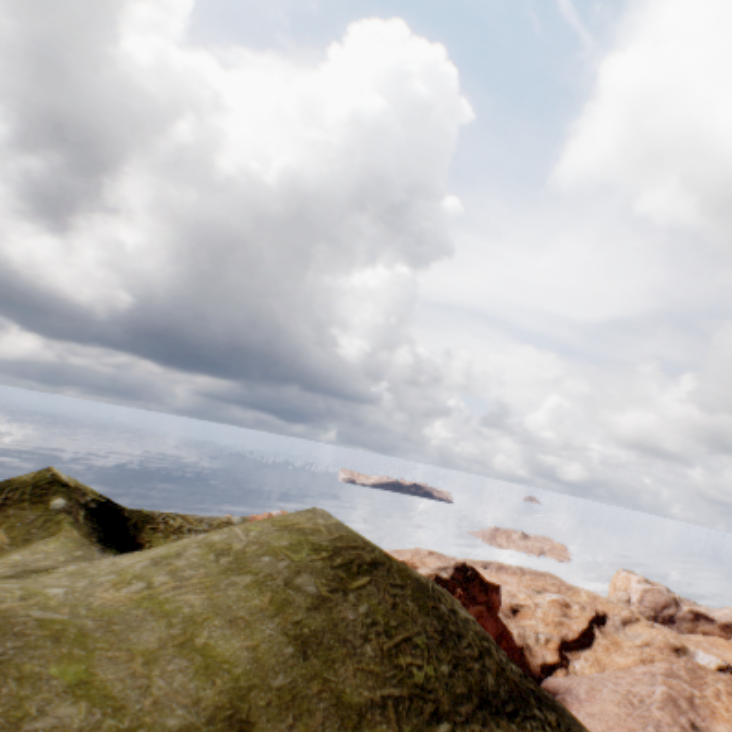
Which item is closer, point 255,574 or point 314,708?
point 314,708

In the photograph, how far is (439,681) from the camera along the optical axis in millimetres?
19139

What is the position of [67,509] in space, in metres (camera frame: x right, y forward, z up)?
(-17.31, 36.76, -9.14)

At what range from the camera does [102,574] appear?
2259 centimetres

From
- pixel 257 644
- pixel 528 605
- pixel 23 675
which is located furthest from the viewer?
pixel 528 605

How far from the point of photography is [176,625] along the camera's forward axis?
18.0 m

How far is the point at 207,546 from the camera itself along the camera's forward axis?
23.5 metres

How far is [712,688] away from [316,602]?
133ft

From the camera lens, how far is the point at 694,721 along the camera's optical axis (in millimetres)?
34454

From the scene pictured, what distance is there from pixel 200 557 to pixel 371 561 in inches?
257

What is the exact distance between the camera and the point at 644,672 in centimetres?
4209

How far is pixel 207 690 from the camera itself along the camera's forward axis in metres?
15.6

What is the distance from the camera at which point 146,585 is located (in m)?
20.6

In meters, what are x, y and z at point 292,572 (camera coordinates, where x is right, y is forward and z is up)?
(-2.59, 21.15, -7.80)

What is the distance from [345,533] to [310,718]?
9803 mm

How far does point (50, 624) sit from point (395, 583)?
1156 centimetres

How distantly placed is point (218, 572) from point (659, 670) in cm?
4023

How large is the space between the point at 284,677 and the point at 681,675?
133 feet

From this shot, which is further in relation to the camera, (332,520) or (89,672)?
(332,520)

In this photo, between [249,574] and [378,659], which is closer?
[378,659]

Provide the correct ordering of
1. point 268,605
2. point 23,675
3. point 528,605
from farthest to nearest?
point 528,605 → point 268,605 → point 23,675

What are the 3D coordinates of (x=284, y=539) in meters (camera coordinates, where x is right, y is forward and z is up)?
(-3.16, 23.76, -7.35)

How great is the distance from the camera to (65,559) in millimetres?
30935
